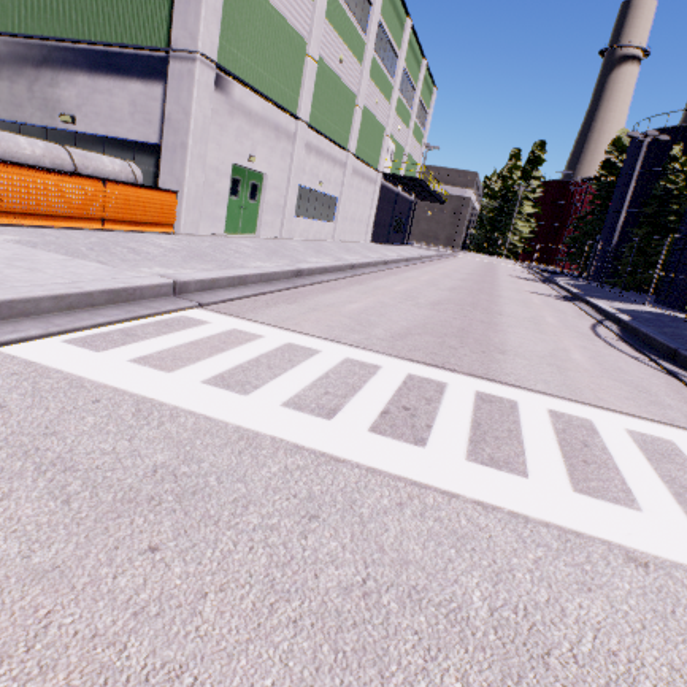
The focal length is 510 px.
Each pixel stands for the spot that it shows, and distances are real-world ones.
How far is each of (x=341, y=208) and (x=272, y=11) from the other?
43.2 ft

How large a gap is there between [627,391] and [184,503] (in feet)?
19.7

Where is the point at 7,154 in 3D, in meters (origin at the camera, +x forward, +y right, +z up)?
(11.01, -7.40, 4.14)

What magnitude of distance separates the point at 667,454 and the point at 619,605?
2633 millimetres

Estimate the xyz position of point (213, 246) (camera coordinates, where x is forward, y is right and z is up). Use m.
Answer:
(14.95, -3.86, 2.84)

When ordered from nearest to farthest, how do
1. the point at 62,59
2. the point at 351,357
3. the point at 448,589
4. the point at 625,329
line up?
the point at 448,589 < the point at 351,357 < the point at 625,329 < the point at 62,59

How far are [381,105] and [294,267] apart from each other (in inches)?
1081

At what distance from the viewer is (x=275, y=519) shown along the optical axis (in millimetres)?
2413

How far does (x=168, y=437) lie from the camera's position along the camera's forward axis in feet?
9.90

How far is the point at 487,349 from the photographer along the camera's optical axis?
7466 mm

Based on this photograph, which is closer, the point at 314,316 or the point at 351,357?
the point at 351,357

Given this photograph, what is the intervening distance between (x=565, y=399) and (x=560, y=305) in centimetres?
1255

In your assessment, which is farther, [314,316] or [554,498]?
[314,316]

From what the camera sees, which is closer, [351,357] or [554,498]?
[554,498]

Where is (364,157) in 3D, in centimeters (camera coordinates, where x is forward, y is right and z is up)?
(3318, 128, 1195)

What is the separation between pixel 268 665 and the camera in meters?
1.63

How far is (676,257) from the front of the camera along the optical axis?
1028 inches

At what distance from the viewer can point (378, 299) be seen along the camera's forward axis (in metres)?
10.6

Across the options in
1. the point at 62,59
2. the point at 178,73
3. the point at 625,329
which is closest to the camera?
the point at 625,329

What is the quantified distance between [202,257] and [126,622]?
1208cm

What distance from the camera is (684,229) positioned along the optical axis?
26.1m

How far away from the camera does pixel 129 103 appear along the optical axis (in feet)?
51.0

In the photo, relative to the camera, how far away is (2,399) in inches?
121
